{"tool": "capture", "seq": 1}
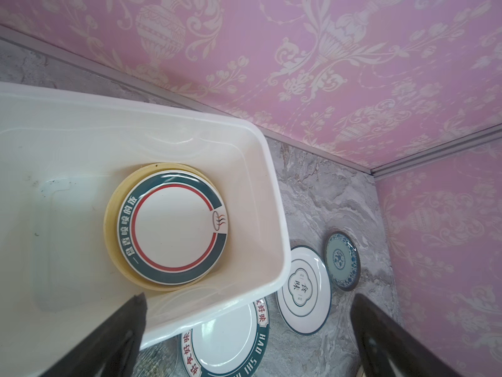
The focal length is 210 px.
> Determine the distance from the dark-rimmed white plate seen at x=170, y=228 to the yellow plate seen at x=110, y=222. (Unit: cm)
About 9.0 centimeters
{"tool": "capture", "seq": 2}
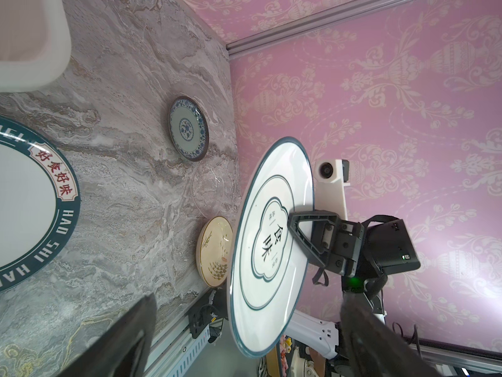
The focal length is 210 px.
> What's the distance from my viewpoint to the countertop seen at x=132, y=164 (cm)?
About 39.0 centimeters
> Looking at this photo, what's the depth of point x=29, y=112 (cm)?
About 26.5 centimeters
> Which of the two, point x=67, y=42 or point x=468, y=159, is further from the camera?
Point x=468, y=159
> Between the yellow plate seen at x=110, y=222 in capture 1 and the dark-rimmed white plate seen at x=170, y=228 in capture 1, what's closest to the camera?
The yellow plate
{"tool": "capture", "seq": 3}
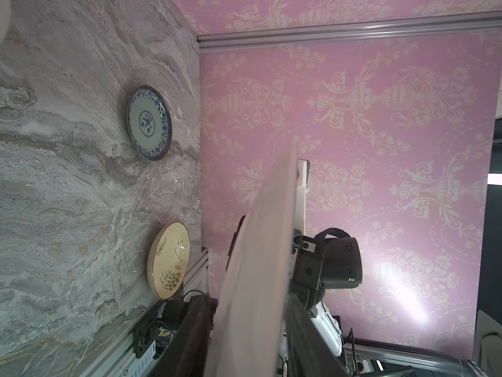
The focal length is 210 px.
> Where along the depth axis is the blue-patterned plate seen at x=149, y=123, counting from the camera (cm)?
About 47.7 centimeters
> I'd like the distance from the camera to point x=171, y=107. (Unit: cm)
About 57.1 centimeters
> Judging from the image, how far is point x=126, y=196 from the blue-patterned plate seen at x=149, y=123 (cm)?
About 16.5 centimeters
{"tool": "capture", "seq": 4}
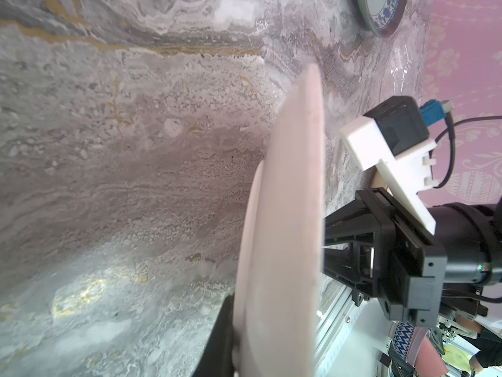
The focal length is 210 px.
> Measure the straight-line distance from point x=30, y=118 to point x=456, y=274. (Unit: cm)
About 26.4 centimeters
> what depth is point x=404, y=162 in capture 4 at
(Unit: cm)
About 14.7 centimeters
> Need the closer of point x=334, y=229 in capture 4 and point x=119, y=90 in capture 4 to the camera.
Point x=119, y=90 in capture 4
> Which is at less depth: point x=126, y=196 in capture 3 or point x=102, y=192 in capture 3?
Point x=102, y=192 in capture 3
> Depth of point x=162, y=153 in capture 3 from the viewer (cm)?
About 51.5 centimeters
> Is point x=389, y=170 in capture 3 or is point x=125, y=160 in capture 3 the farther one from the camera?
Point x=389, y=170 in capture 3
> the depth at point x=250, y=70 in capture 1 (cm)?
About 44.0 centimeters
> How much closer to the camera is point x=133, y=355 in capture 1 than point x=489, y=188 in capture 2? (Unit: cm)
51.3 centimeters
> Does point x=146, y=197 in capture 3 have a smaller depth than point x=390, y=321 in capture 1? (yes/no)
No
